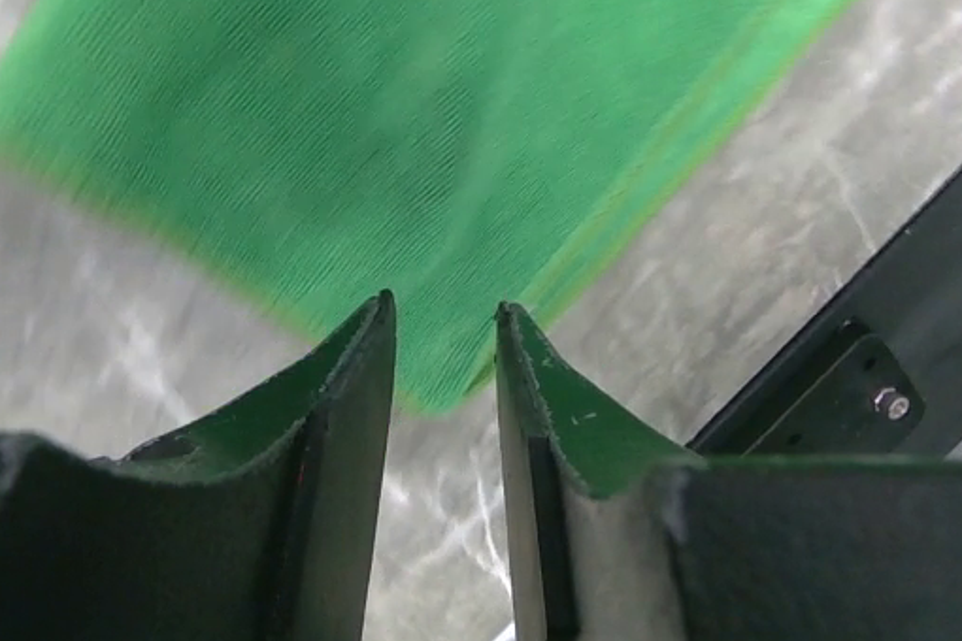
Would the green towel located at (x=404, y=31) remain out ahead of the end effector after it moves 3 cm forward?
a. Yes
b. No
a. Yes
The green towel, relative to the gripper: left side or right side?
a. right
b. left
b. left
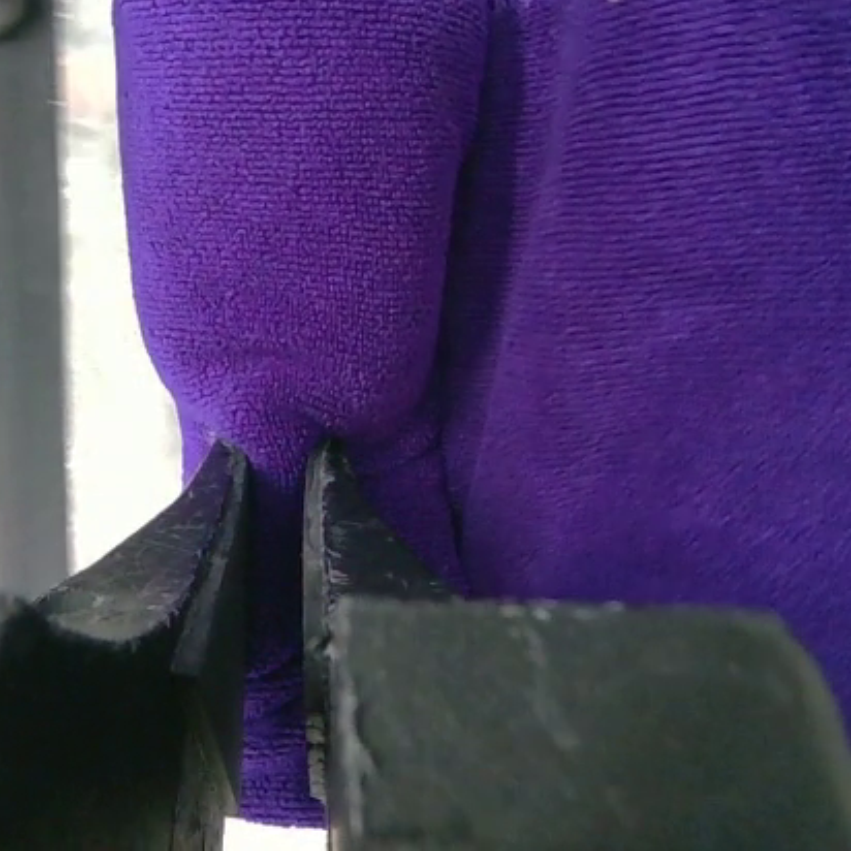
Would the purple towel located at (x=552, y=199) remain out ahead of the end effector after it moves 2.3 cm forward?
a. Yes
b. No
b. No
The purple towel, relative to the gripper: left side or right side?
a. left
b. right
b. right
